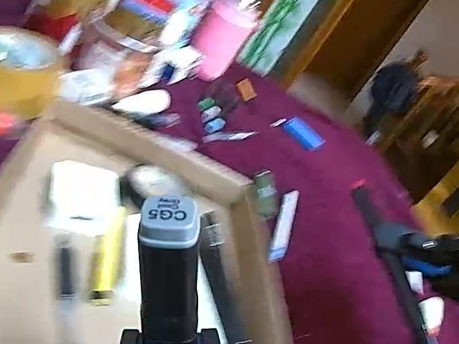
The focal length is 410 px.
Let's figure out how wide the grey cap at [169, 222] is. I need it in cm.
1.4 centimeters.
